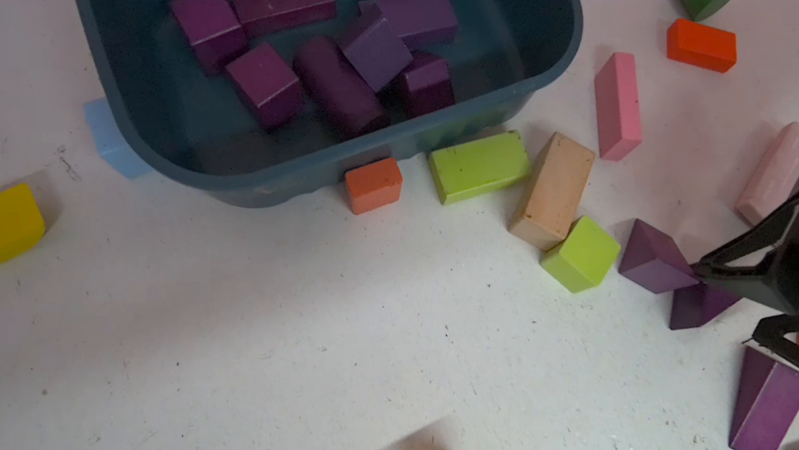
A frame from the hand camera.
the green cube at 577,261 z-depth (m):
0.254
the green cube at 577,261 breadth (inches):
1.5
